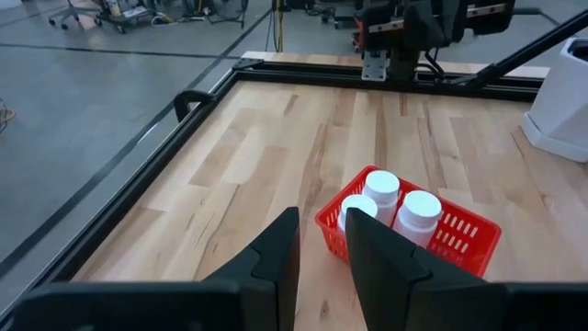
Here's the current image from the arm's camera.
Input: Would turning the camera left swing it toward or away from the white bottle at pixel <419, 211>?
Output: away from
Input: If this photo were rotated 180 degrees, would the red basket at pixel <466, 235> end up left of centre?
Output: yes
Input: If the red basket at pixel <466, 235> were slid straight up to the top edge of the photo, would it still be in the left half?
Output: no
Input: Was the camera aimed too far right to have the white bottle at pixel <419, 211> centred?
Output: no
